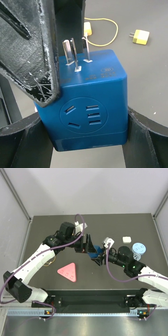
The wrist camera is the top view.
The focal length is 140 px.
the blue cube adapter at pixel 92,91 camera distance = 7.9 cm.
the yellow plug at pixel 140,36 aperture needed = 4.6 cm.
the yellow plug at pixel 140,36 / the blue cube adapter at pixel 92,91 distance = 43.3 cm.
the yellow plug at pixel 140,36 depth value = 44.6 cm.
